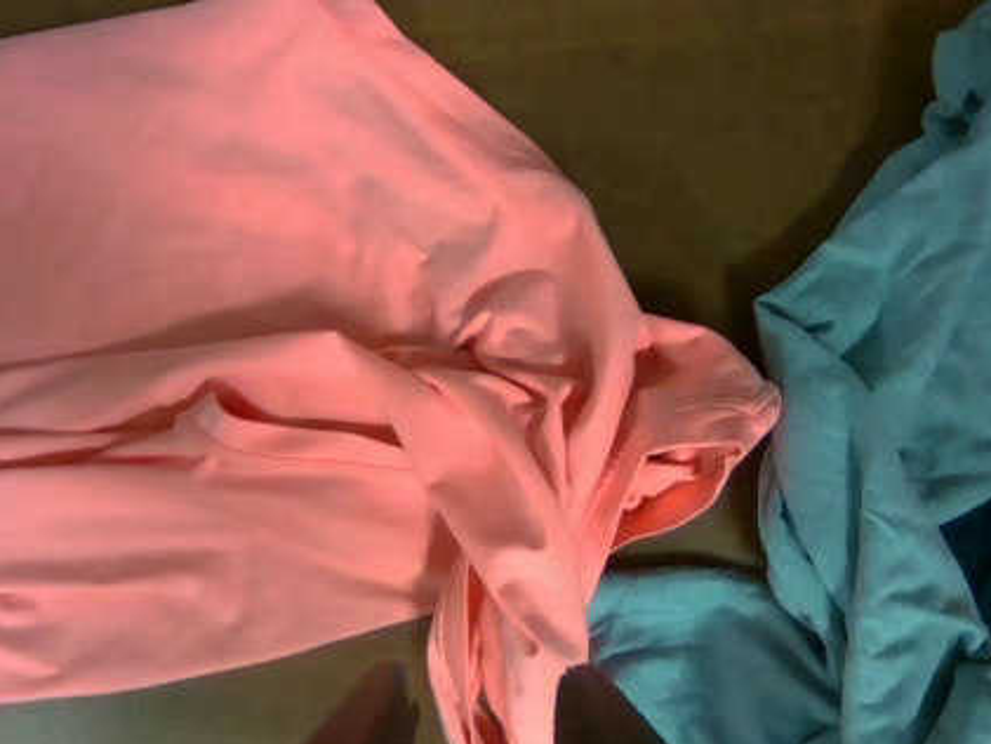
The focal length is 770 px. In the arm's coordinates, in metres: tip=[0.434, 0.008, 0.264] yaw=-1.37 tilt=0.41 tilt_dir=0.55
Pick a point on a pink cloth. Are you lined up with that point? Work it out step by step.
Pink cloth: at (217, 389)
Where the gripper would land: (559, 488)
Gap right in the image ≈ -0.159 m
Gap up in the image ≈ 0.037 m
Image right, in the arm's axes = (cos(yaw), sin(yaw)) = (cos(-1.37), sin(-1.37)) = (0.199, -0.980)
Image up, in the arm's axes = (-sin(yaw), cos(yaw)) = (0.980, 0.199)
Move = gap right · image right + gap up · image up = -0.159 · (0.199, -0.980) + 0.037 · (0.980, 0.199) = (0.005, 0.163) m
New position = tip + move = (0.434, 0.008) + (0.005, 0.163) = (0.439, 0.171) m
Length of the move = √(0.005² + 0.163²) = 0.163 m
Lined up (within 0.02 m)? 0.163 ≥ 0.02, so no
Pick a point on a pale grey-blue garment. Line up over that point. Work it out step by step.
Pale grey-blue garment: at (813, 681)
Where the gripper would land: (559, 488)
Gap right in the image ≈ 0.107 m
Gap up in the image ≈ -0.087 m
Image right, in the arm's axes = (cos(yaw), sin(yaw)) = (cos(-1.37), sin(-1.37)) = (0.199, -0.980)
Image up, in the arm's axes = (-sin(yaw), cos(yaw)) = (0.980, 0.199)
Move = gap right · image right + gap up · image up = 0.107 · (0.199, -0.980) + (-0.087) · (0.980, 0.199) = (-0.064, -0.122) m
New position = tip + move = (0.434, 0.008) + (-0.064, -0.122) = (0.370, -0.114) m
Length of the move = √((-0.064)² + (-0.122)²) = 0.138 m
Lined up to begin with (within 0.02 m)? 0.138 ≥ 0.02, so no
